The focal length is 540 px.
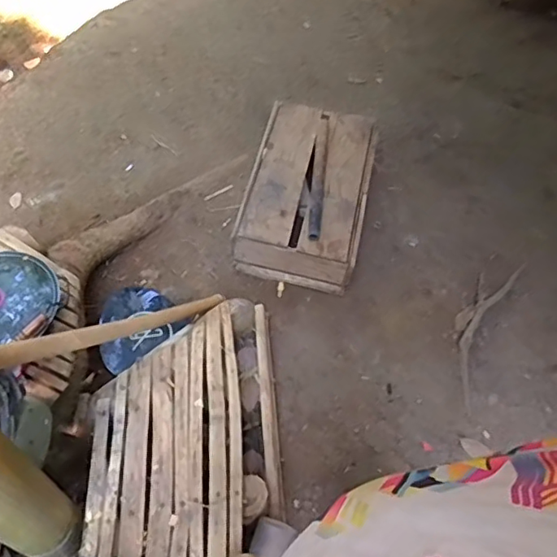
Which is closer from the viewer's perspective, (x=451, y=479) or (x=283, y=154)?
(x=451, y=479)

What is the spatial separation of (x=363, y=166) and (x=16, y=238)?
3.293ft

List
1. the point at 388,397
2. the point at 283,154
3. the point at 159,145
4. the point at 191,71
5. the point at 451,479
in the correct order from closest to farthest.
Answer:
the point at 451,479 → the point at 388,397 → the point at 283,154 → the point at 159,145 → the point at 191,71

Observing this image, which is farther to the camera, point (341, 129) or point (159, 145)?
point (159, 145)

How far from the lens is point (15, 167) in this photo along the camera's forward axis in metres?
1.832

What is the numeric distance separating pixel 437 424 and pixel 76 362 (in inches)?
36.75

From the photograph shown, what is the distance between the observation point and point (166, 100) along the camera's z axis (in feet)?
6.760

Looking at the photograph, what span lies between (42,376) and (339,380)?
0.759 meters

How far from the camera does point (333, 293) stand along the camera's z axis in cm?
161.6

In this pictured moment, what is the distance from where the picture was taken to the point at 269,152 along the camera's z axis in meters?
1.654

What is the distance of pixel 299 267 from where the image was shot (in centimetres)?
155.3

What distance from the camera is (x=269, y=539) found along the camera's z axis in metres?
1.126

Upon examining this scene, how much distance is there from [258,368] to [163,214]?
0.591 m

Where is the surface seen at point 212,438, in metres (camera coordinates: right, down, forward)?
(-0.138, 0.331, 1.158)

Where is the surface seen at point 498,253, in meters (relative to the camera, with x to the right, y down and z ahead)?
(0.679, -0.081, 1.673)

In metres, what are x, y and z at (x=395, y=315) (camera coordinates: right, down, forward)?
(0.347, 0.105, 1.623)

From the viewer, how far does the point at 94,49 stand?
2232mm

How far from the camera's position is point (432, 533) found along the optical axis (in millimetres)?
298

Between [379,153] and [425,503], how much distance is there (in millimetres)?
1741

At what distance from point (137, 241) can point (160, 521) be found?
0.819 metres

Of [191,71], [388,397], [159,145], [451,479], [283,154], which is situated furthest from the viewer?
[191,71]

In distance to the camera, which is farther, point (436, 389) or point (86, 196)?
point (86, 196)

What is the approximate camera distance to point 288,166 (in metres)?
1.647
